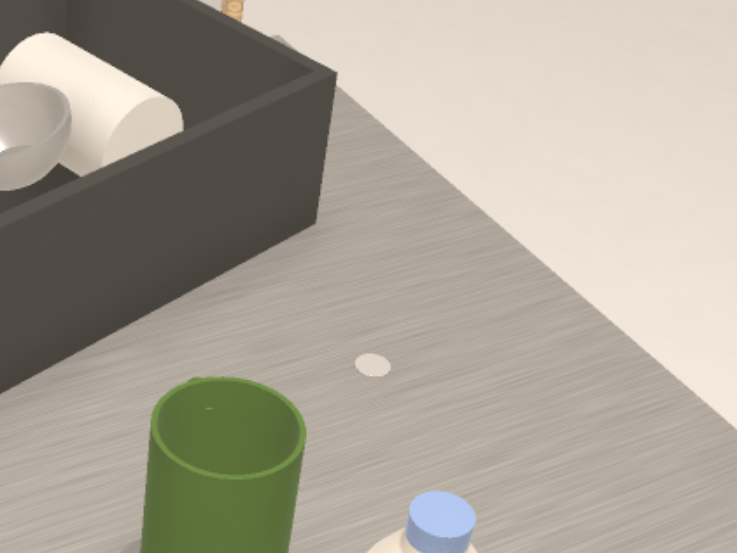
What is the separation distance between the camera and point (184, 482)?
79.6 centimetres

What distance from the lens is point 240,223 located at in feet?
3.626

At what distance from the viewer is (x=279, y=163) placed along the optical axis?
3.637ft

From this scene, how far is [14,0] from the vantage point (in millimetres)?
1203

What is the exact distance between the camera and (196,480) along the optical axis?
0.792m

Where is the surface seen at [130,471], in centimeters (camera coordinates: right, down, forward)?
(-13.5, 11.1, 94.8)

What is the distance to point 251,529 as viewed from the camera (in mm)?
812

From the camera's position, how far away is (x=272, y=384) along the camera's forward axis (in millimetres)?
1030

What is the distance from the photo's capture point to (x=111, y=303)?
1.032m

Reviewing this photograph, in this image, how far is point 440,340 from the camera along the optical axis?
1.090 meters
